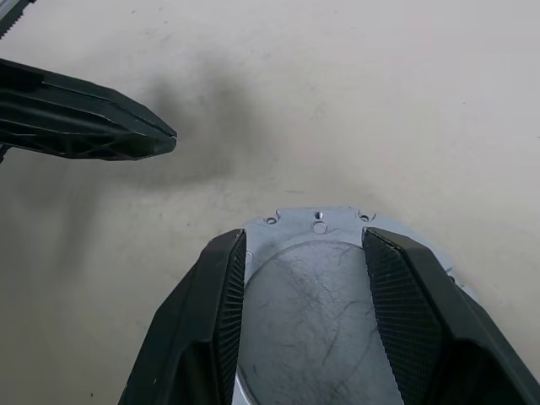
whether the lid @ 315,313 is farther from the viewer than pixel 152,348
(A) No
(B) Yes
B
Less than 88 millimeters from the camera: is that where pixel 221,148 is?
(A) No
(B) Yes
A
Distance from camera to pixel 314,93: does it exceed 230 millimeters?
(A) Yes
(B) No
B
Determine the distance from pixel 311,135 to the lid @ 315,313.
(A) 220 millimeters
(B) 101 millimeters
B
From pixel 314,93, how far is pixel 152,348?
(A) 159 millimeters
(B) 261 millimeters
A
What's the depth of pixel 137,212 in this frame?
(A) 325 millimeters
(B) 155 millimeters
B
